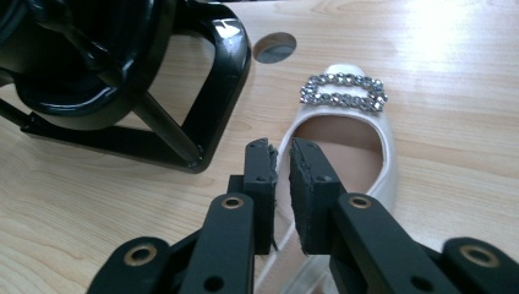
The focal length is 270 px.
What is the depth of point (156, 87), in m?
0.31
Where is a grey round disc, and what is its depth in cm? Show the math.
Pixel: (276, 47)
Opposite edges: (253, 47), (295, 47)
Span in pixels = 295 - 253 = 42 px
Physical span ~ 4.8 cm
Distance = focal length * physical span / span in pixels = 270 * 4.8 / 42 = 30.9 cm
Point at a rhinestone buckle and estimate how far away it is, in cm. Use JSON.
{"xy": [343, 93], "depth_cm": 18.3}
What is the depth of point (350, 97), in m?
0.18
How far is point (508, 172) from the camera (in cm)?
17.0
